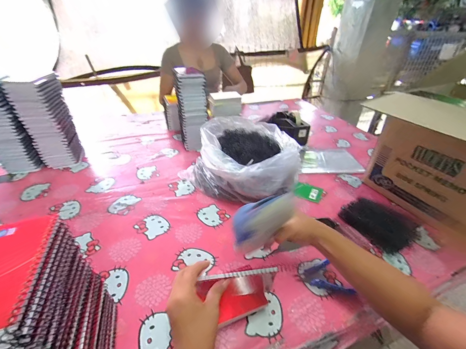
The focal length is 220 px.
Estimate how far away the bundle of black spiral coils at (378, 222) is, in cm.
59.6
